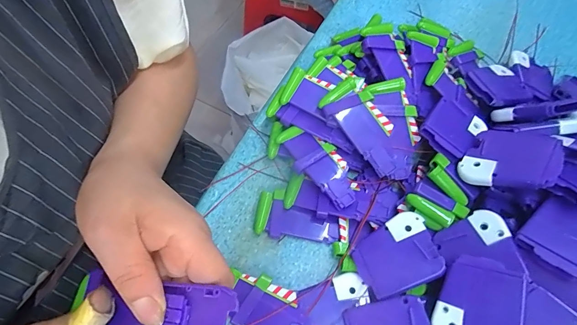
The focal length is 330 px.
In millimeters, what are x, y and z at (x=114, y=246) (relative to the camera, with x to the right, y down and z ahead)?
(-94, 45, 179)

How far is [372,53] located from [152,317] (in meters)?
0.29

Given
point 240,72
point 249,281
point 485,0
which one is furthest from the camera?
point 240,72

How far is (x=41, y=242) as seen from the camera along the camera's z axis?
0.746 feet

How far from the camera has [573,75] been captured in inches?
14.35

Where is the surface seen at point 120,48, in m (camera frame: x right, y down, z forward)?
(-0.125, -0.085, 0.248)

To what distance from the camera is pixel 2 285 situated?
21.5cm

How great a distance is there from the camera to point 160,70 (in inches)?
11.89

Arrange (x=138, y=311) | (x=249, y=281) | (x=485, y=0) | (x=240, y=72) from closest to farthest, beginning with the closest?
1. (x=138, y=311)
2. (x=249, y=281)
3. (x=485, y=0)
4. (x=240, y=72)

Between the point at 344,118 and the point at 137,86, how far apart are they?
0.18 meters

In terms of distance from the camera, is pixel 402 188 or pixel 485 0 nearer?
pixel 402 188

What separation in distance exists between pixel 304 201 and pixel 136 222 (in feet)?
0.49

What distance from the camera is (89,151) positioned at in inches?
9.36

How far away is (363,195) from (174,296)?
0.17m

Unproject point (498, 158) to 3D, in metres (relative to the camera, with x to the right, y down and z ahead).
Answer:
(0.162, -0.003, 0.256)

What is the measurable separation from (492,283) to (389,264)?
0.221 ft

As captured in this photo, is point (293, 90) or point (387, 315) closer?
point (387, 315)

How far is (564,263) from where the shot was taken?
0.701 feet

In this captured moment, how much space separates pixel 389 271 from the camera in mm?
253

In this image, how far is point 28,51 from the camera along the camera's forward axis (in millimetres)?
191

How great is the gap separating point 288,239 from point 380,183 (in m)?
0.10

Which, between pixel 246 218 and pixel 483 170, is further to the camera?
pixel 246 218

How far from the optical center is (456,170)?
274mm
